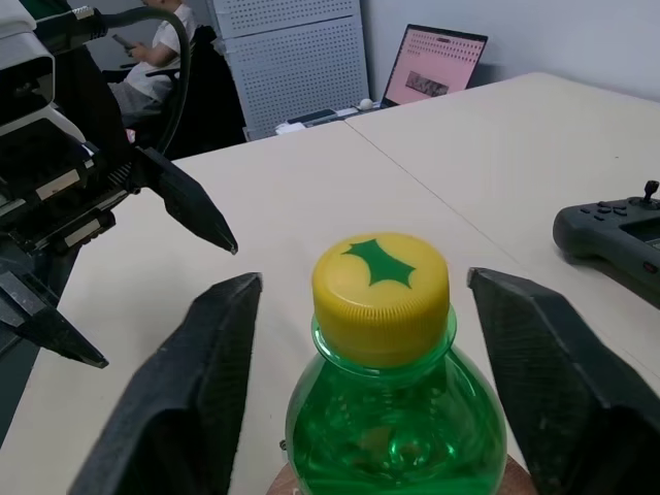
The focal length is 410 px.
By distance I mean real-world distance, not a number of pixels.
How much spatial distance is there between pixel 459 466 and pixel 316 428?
32mm

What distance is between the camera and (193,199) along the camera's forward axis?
19.5cm

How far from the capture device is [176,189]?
0.20 meters

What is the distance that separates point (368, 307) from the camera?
0.231ft

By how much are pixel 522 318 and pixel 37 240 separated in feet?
0.63

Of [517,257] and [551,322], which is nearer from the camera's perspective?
[551,322]

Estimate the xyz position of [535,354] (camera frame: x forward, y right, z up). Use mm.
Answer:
(70, 37, -19)

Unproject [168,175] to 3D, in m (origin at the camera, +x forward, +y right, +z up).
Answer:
(0.198, -0.076, 0.035)

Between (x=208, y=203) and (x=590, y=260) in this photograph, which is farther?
(x=590, y=260)

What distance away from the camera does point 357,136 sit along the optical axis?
1.954 feet

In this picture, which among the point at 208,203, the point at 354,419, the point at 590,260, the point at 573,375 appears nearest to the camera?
the point at 573,375

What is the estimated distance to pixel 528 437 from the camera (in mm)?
72

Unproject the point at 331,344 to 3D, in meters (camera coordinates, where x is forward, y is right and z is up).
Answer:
(0.079, 0.002, -0.019)

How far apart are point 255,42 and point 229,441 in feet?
4.08

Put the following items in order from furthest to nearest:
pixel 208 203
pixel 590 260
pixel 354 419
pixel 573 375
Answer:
pixel 590 260
pixel 208 203
pixel 354 419
pixel 573 375

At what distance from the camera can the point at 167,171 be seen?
0.20 meters

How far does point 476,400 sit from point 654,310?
0.25m

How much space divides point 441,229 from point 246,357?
31.8cm

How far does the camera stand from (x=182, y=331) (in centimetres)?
7.0

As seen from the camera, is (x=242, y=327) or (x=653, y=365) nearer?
(x=242, y=327)

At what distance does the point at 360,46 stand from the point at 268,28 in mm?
290

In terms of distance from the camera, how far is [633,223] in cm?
28.4

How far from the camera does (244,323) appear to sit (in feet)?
0.26
